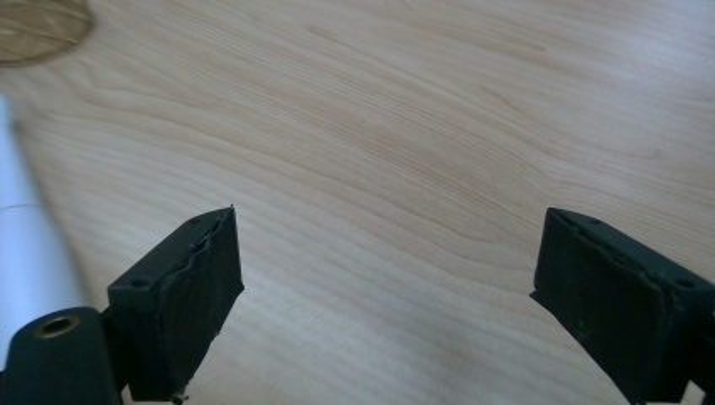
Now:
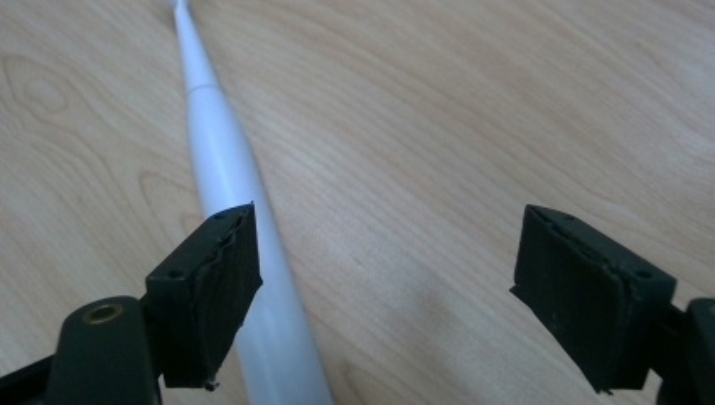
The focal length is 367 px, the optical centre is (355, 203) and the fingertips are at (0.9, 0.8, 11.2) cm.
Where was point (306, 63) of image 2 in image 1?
[152, 160]
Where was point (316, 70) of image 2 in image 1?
[163, 165]
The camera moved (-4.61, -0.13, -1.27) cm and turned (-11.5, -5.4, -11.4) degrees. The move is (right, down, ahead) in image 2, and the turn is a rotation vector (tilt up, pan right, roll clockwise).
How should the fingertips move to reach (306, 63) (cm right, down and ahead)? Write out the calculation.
Match in image 1: (152, 160)
Lens distortion: small
Corrected for the turn = (152, 160) rotated by (11.5, 5.4, 11.4) degrees = (205, 50)
Parallax in x = 205 − 306 = -101 px
Pixels from centre = 205 − 355 = -150 px
Depth = (focal length × move right − pixels from centre × move ahead) / parallax = (367 × (-4.61) − (-150) × (-1.27)) / (-101) = (-1691.87 − 190.5) / (-101) = -1882.37 / (-101) = 18.6 cm
Right of the camera = (x − centre x) × depth / focal length = (306 − 355) × 18.6 / 367 = -2.5 cm
Down from the camera = (y − centre y) × depth / focal length = (63 − 203) × 18.6 / 367 = -7.1 cm
From the fingertips = (right, down, depth) − fingertips = (-2.5, -7.1, 18.6) − (0.9, 0.8, 11.2) = (-3.4, -7.9, 7.4) cm
Between the fingers? no
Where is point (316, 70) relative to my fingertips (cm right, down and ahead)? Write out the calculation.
Match in image 1: (163, 165)
Lens distortion: small
Corrected for the turn = (163, 165) rotated by (11.5, 5.4, 11.4) degrees = (215, 57)
Parallax in x = 215 − 316 = -101 px
Pixels from centre = 215 − 355 = -140 px
Depth = (focal length × move right − pixels from centre × move ahead) / parallax = (367 × (-4.61) − (-140) × (-1.27)) / (-101) = (-1691.87 − 177.8) / (-101) = -1869.67 / (-101) = 18.5 cm
Right of the camera = (x − centre x) × depth / focal length = (316 − 355) × 18.5 / 367 = -2.0 cm
Down from the camera = (y − centre y) × depth / focal length = (70 − 203) × 18.5 / 367 = -6.7 cm
From the fingertips = (right, down, depth) − fingertips = (-2.0, -6.7, 18.5) − (0.9, 0.8, 11.2) = (-2.9, -7.5, 7.3) cm
Between the fingers? no
